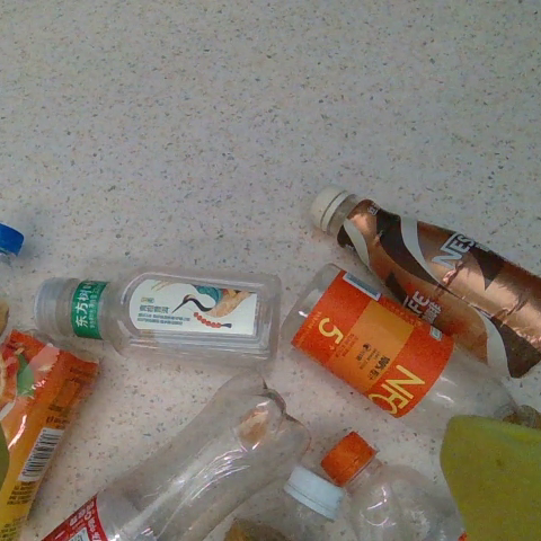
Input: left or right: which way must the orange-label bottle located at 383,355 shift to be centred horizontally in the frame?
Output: Left.
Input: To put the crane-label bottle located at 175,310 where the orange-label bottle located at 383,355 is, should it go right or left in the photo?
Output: Right.
